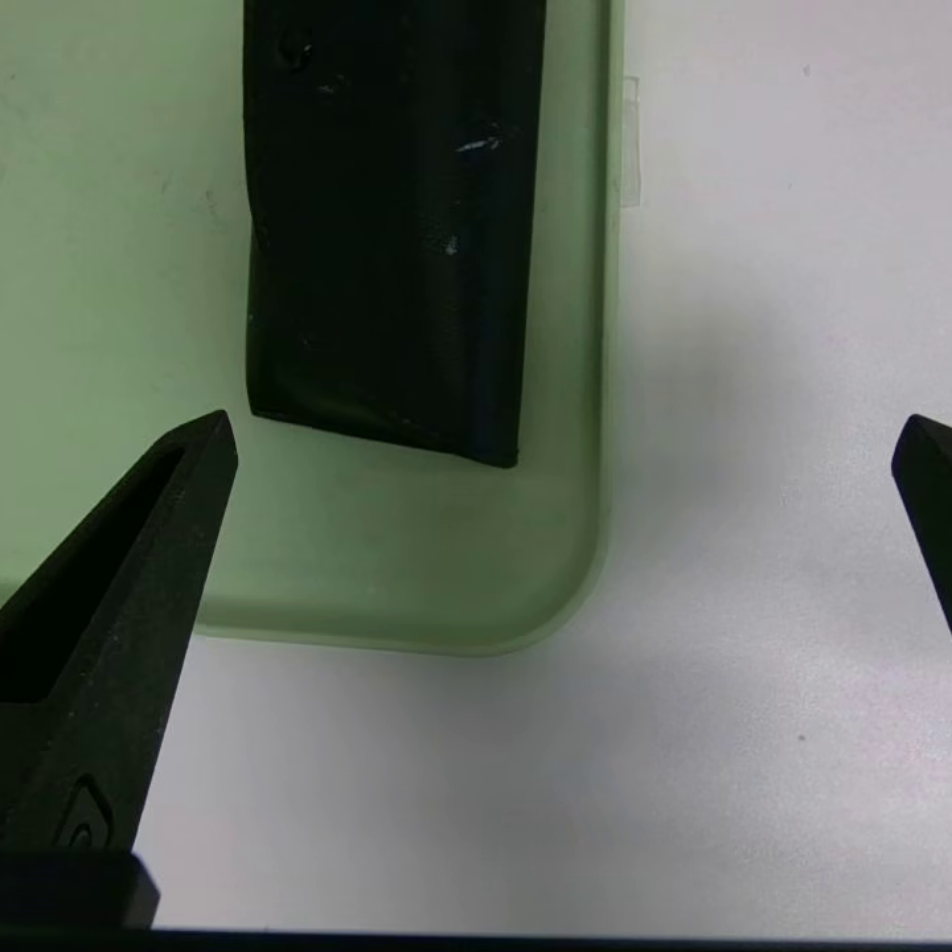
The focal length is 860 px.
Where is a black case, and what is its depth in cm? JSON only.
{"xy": [390, 225], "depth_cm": 18.0}
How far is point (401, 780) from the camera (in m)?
0.23
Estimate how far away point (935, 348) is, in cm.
19.5
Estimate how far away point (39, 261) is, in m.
0.24
